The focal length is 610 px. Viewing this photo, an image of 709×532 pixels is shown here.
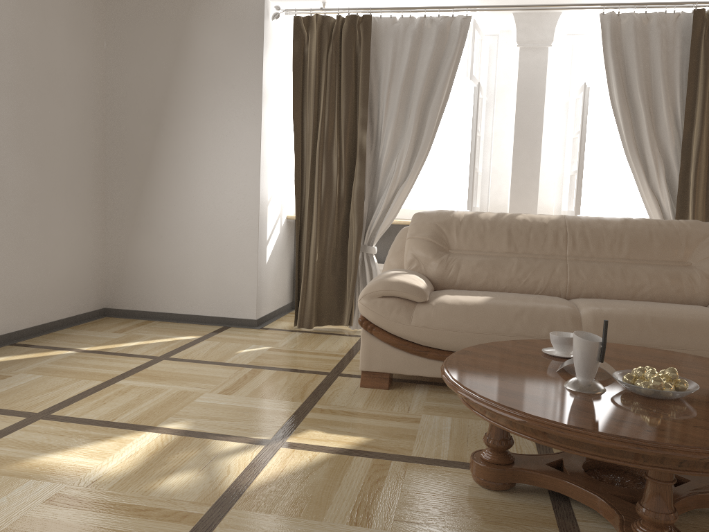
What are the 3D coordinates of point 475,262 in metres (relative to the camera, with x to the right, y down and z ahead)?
(0.67, -0.02, 3.41)

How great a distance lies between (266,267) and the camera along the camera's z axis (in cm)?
456

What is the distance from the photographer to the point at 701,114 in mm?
3787

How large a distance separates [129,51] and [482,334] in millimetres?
3268

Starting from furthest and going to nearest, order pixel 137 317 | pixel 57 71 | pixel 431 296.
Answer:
1. pixel 137 317
2. pixel 57 71
3. pixel 431 296

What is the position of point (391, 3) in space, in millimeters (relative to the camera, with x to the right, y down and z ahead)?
(255, -1812, 4234)

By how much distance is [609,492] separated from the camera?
1821 mm

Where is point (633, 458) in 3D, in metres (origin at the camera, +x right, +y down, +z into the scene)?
(0.66, 0.46, 1.46)

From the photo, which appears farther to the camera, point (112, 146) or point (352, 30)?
point (112, 146)

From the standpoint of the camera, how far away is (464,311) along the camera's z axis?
9.60ft

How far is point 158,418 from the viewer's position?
98.9 inches

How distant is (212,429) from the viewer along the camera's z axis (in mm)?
2415

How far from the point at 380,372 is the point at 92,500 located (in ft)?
5.09

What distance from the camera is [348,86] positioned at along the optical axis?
4236 millimetres

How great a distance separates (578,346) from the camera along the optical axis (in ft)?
5.85

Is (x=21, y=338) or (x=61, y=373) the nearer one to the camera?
(x=61, y=373)

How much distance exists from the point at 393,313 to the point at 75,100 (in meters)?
2.74

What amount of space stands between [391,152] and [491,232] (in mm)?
1141

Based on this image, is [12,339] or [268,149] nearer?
[12,339]

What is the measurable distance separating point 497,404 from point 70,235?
3484 millimetres

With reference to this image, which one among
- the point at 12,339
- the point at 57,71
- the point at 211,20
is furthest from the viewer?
the point at 211,20

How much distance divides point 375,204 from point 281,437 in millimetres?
2352

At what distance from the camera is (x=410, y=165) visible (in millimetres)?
4330
